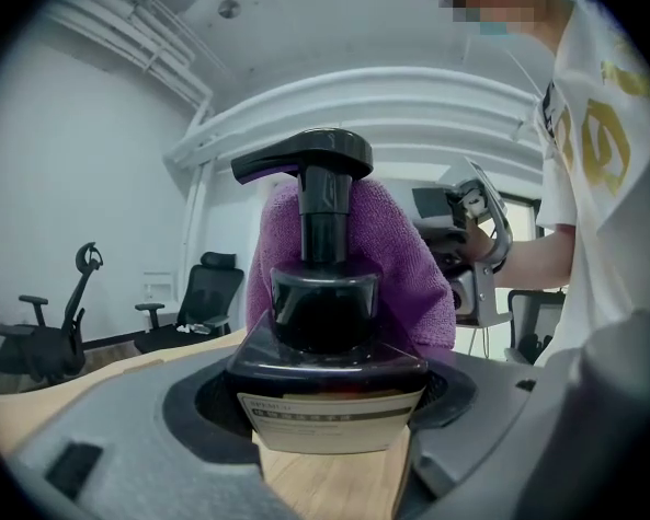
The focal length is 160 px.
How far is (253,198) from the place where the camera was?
1379 mm

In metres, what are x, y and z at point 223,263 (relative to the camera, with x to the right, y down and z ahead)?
(-0.899, 0.029, 1.328)

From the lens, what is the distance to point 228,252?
144.1 cm

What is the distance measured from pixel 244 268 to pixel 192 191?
1.040m

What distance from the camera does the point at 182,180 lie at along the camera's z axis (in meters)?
1.461

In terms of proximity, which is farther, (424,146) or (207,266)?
(207,266)

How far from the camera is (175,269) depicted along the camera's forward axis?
58.93 inches

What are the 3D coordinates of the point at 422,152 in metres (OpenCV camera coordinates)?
(0.678, -0.746, 0.941)

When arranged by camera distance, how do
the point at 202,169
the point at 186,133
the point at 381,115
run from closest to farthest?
1. the point at 381,115
2. the point at 186,133
3. the point at 202,169

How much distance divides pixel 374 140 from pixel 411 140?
0.267 metres

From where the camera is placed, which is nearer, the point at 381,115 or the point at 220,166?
the point at 381,115

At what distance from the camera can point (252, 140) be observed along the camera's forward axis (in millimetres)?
1122

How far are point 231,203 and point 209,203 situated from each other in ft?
1.239

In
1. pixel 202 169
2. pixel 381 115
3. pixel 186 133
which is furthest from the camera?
pixel 202 169

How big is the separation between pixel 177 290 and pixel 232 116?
1.784 m

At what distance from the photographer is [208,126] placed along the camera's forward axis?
0.908 m

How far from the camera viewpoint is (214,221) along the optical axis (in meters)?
1.526

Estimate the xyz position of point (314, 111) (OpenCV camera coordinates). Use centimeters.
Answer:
(-6.6, -95.1, 84.7)

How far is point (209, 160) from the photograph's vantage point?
53.30 inches

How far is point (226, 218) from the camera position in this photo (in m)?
1.472

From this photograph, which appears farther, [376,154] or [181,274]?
[181,274]

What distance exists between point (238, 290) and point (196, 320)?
427 mm

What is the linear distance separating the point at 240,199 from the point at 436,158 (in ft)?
5.432
